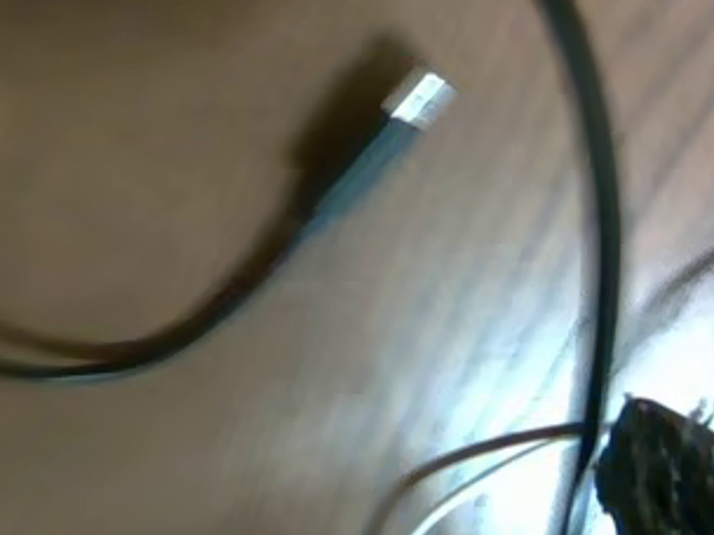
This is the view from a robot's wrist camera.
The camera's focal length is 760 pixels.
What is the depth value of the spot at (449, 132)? ~182 millimeters
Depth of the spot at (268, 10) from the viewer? ~171 millimeters
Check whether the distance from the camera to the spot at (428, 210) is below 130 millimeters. no
